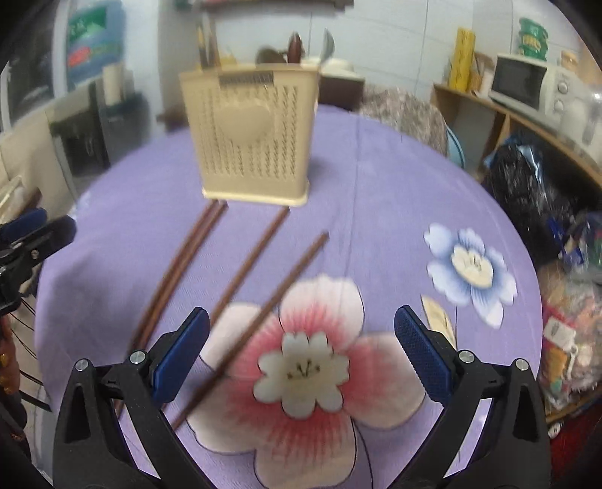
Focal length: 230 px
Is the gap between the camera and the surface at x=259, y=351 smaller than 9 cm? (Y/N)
N

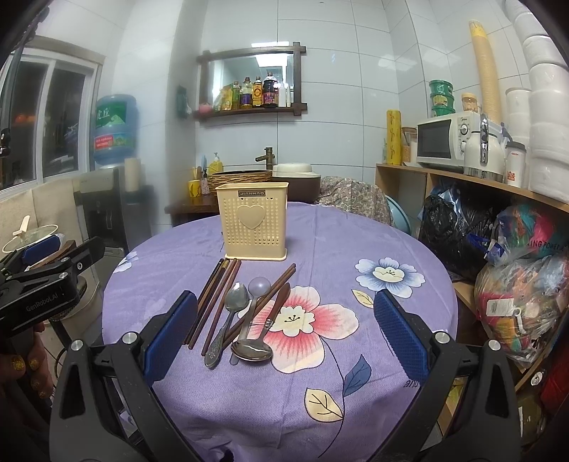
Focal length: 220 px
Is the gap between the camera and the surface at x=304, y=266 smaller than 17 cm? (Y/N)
N

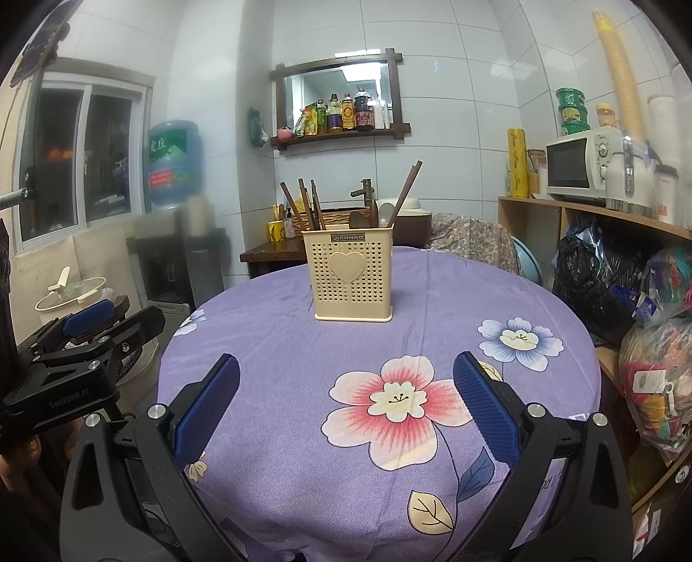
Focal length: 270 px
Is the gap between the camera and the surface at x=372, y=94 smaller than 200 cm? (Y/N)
Y

